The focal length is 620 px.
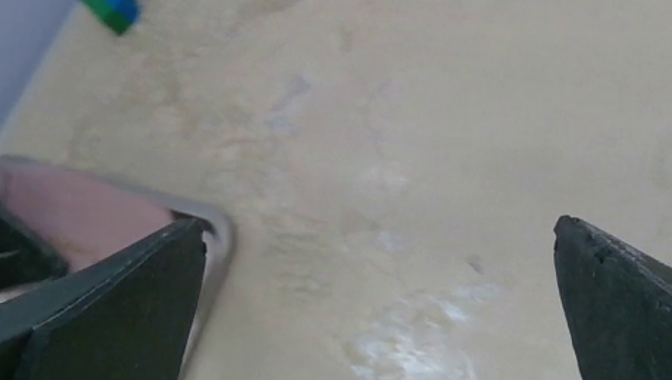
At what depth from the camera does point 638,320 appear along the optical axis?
0.320 feet

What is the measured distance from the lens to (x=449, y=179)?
1.484 feet

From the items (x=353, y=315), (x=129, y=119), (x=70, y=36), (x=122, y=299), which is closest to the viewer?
(x=122, y=299)

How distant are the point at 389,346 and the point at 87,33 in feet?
1.670

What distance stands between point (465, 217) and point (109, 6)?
17.65 inches

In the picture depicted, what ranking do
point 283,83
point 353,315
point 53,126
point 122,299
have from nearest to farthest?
1. point 122,299
2. point 353,315
3. point 283,83
4. point 53,126

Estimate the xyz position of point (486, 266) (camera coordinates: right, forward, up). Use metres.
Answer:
(0.102, 0.417, -0.051)

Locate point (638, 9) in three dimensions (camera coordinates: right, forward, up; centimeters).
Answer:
(22.3, 43.6, 13.3)

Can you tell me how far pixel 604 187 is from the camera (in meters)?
0.401

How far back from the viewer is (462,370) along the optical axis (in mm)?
399

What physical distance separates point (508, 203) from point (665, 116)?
0.395ft

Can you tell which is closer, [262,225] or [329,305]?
[329,305]

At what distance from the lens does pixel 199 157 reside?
0.565 m

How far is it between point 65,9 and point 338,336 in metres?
0.591

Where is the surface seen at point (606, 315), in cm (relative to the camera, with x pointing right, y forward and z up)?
(5.0, 11.2, -2.3)

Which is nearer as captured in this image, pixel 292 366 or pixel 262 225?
pixel 292 366

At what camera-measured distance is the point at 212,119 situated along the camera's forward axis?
0.577 meters

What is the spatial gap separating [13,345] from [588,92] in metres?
0.424

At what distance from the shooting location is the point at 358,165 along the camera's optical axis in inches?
19.33

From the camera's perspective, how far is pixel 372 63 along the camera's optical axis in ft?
1.711

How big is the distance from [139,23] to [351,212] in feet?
1.178

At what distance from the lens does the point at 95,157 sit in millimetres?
624

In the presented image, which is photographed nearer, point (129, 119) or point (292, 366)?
point (292, 366)
